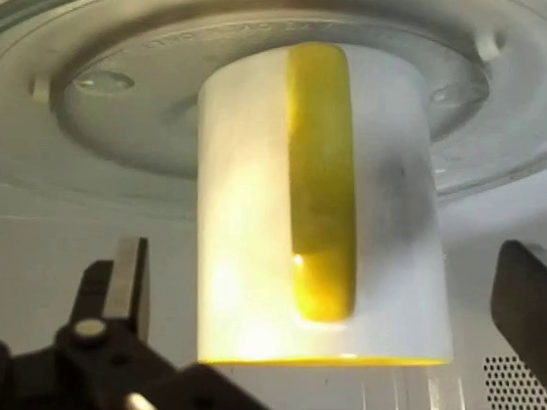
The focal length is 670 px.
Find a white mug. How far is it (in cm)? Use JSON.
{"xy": [242, 223], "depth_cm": 21.1}
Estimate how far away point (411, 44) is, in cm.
21.7
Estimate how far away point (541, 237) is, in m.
0.33
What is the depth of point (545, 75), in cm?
23.9
